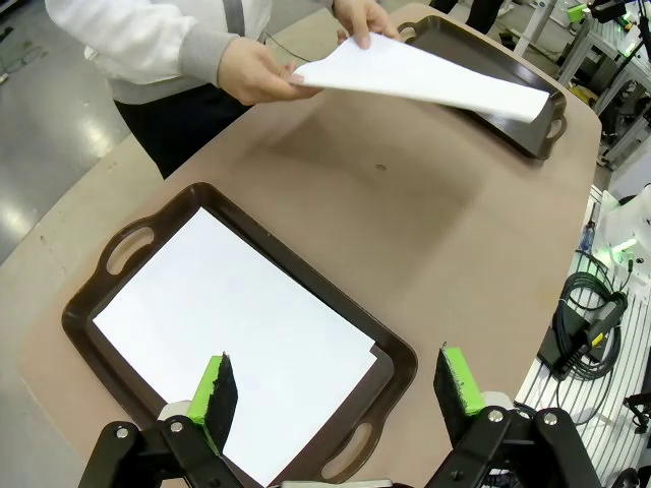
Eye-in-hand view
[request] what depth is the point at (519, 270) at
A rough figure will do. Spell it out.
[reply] five hundred nine millimetres
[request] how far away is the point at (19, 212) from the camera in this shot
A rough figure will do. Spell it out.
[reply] one thousand four hundred three millimetres
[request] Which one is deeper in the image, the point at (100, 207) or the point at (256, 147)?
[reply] the point at (100, 207)
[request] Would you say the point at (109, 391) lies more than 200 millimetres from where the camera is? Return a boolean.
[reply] true
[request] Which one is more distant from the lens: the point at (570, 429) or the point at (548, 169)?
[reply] the point at (548, 169)
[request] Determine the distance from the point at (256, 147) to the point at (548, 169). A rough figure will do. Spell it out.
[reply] five hundred forty-one millimetres
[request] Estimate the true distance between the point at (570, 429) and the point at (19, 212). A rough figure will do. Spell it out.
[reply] two thousand one hundred millimetres
